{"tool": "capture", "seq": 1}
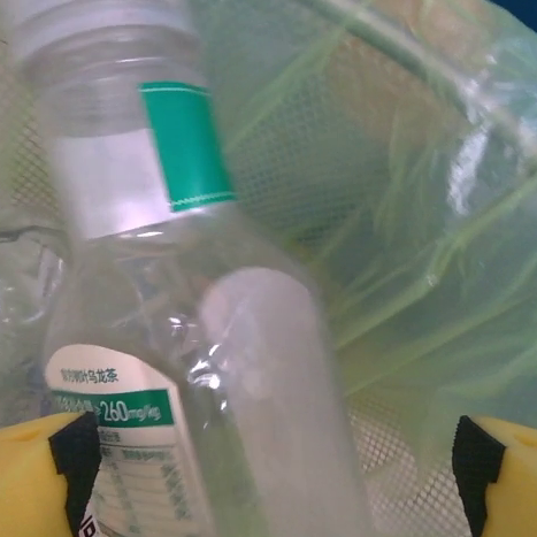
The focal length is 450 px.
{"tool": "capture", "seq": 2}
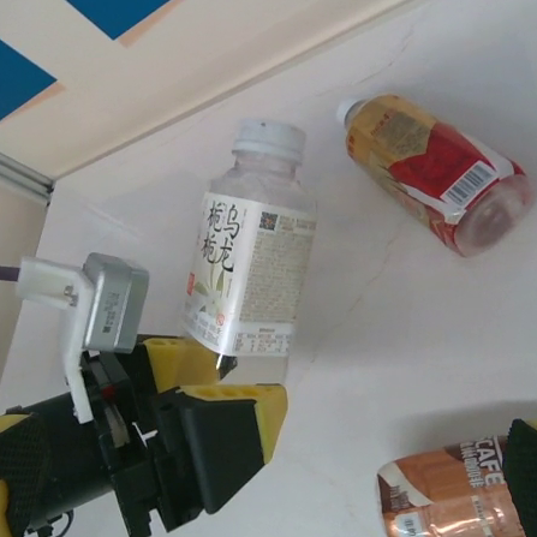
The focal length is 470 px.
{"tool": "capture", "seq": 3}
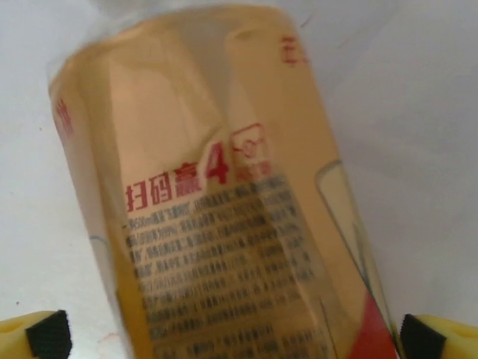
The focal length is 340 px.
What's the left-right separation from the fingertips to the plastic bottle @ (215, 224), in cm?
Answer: left by 0.4 cm
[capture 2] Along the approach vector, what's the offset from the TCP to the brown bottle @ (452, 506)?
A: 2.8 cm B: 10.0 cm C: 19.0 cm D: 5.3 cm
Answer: B
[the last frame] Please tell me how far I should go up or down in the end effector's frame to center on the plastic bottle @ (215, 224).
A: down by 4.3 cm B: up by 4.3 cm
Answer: B
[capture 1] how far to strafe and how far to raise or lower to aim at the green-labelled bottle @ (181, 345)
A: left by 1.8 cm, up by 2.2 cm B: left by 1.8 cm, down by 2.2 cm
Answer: A
